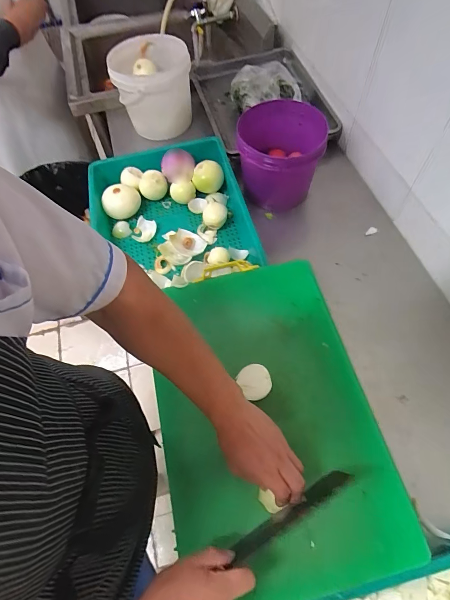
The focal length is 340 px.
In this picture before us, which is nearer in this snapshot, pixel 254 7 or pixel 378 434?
pixel 378 434

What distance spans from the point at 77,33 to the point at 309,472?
155.9 cm

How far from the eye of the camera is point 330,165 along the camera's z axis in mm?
1002

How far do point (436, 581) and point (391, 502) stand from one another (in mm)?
148

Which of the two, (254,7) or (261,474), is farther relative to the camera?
(254,7)

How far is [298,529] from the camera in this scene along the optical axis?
511mm

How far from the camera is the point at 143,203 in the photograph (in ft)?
3.173

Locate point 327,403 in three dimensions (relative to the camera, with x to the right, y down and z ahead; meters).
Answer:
(0.179, 0.180, 0.599)

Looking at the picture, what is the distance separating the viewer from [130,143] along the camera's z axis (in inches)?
44.07

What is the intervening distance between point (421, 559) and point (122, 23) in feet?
5.463

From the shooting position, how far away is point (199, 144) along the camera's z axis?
0.917 meters

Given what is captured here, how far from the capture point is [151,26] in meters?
1.241

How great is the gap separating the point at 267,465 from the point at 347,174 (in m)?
0.834

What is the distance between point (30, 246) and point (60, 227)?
0.044 meters

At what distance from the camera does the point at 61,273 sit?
32.3 centimetres

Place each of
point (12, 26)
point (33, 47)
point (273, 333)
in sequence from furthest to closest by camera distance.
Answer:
point (33, 47)
point (12, 26)
point (273, 333)

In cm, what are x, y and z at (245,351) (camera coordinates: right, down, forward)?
(3.8, 9.6, 64.2)

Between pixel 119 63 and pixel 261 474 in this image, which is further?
pixel 119 63

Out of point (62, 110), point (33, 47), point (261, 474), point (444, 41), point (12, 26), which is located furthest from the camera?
point (62, 110)

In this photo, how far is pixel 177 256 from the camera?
861mm

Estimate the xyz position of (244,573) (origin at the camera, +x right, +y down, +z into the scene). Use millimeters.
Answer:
(24, 326, 410)

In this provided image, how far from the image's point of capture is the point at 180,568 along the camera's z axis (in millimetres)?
394
